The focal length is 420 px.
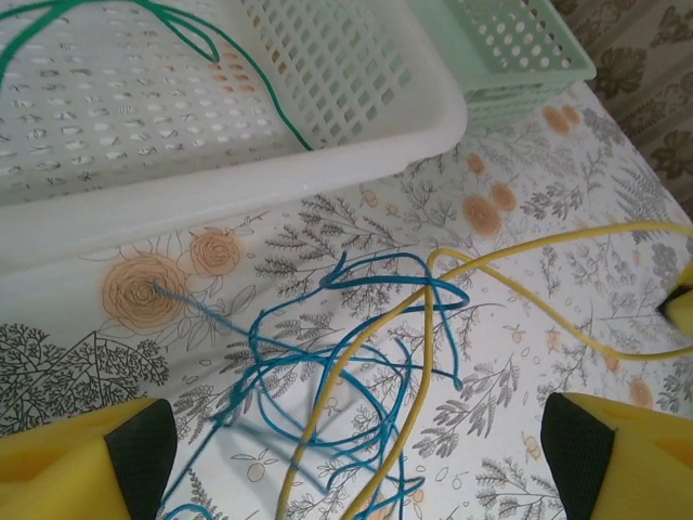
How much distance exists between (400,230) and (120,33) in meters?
0.22

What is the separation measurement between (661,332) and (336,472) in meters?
0.36

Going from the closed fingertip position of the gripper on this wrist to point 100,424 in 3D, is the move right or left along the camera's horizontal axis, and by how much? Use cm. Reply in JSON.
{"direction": "left", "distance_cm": 4.9}

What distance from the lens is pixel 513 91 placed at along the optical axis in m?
0.32

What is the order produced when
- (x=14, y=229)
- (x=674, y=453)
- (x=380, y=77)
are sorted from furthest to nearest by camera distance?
1. (x=380, y=77)
2. (x=14, y=229)
3. (x=674, y=453)

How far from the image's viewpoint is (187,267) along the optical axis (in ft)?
0.74

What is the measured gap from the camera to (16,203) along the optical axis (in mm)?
196

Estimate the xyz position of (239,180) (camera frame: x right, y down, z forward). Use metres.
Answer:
(-0.036, -0.026, 0.139)

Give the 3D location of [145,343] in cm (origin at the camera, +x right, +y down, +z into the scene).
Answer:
(-9.8, 4.0, 20.2)

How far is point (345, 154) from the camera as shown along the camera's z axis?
16.4cm

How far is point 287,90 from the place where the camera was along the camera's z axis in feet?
0.93

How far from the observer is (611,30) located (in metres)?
0.56

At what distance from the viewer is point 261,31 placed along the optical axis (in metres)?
0.29

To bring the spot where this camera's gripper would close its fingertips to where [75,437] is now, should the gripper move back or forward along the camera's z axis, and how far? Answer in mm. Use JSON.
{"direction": "back", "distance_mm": 21}

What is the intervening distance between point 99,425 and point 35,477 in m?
0.01

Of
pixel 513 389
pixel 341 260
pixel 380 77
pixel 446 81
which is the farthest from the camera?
pixel 513 389

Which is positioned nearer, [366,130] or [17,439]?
[17,439]

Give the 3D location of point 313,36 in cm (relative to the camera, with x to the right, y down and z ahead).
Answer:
(-2.3, -14.0, 26.1)

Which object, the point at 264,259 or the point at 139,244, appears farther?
the point at 264,259

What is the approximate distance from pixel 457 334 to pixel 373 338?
0.218 ft

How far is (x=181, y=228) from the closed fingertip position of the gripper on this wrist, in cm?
7.9

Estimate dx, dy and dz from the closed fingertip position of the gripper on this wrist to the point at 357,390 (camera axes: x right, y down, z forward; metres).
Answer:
(0.003, 0.040, 0.147)

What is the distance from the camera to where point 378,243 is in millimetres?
291

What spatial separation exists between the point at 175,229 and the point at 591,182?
18.28 inches

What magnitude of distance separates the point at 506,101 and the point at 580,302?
18.3 cm

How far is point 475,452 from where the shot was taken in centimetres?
25.8

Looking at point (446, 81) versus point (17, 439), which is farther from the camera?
point (446, 81)
